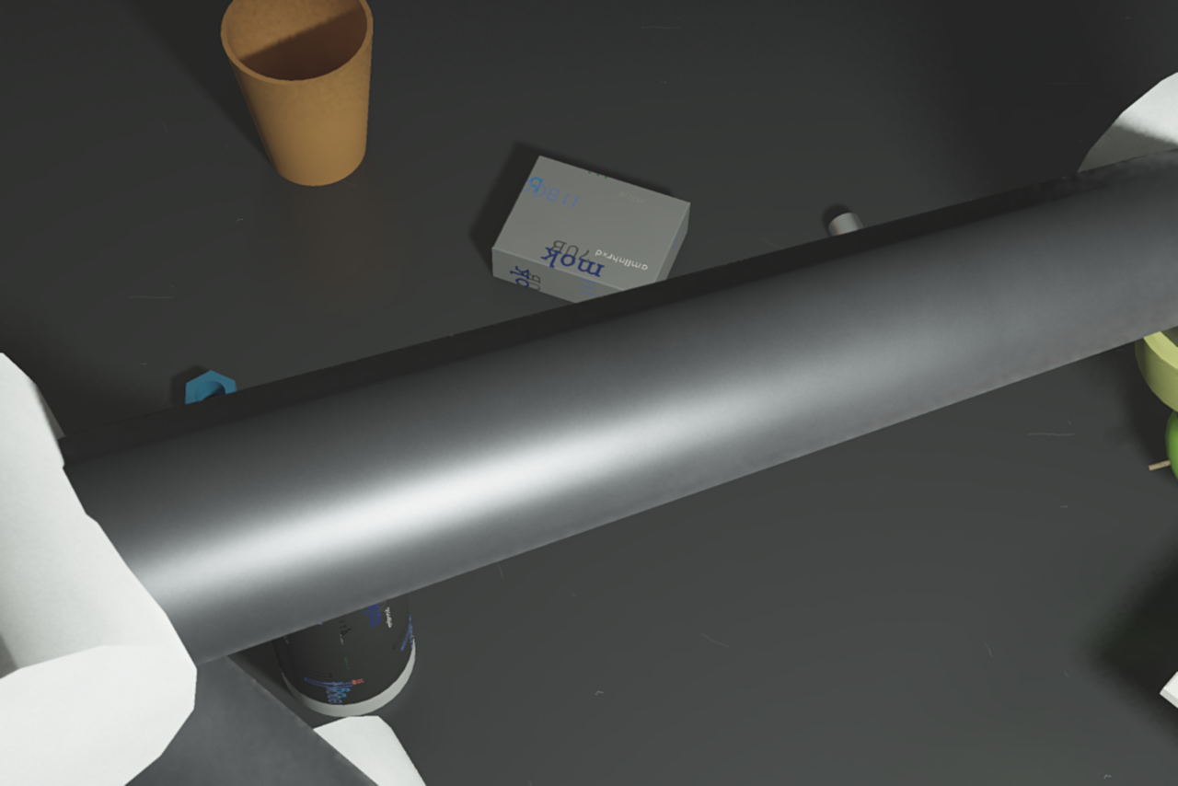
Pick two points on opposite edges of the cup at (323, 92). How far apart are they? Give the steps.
Physical span ≈ 6.9 cm
Endpoints: (242, 92), (368, 92)
Span in the image = 368 − 242 = 126 px
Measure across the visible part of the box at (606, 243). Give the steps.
Physical span ≈ 9.5 cm
Endpoints: (509, 213), (671, 264)
Span in the image = √((671 − 509)² + (264 − 213)²) = 170 px
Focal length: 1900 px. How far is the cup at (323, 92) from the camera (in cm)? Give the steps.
Distance = focal length × physical span ÷ span in the image = 1900 × 6.9 ÷ 126 = 104.0 cm
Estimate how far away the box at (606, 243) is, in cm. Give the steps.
Distance = focal length × physical span ÷ span in the image = 1900 × 9.5 ÷ 170 = 106.2 cm
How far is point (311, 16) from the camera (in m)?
1.07
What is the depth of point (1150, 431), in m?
1.02
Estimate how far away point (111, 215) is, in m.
1.09
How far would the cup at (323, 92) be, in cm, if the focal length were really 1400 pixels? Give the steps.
Distance = focal length × physical span ÷ span in the image = 1400 × 6.9 ÷ 126 = 76.7 cm
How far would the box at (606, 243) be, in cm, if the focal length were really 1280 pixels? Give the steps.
Distance = focal length × physical span ÷ span in the image = 1280 × 9.5 ÷ 170 = 71.5 cm
